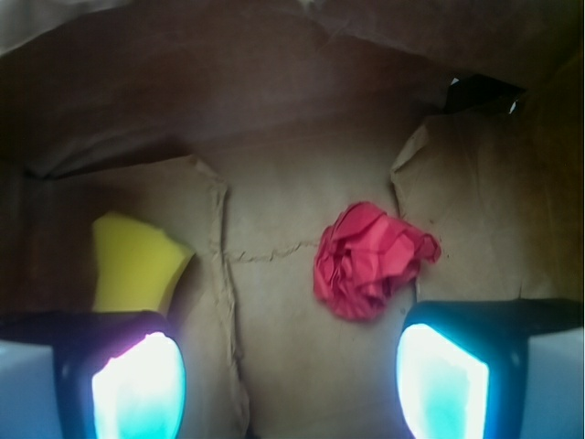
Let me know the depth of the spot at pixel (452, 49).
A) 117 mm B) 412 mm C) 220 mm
A)
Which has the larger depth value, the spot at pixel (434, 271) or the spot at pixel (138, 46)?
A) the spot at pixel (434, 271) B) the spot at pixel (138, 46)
A)
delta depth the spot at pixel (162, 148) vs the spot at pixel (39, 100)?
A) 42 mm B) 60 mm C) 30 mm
B)
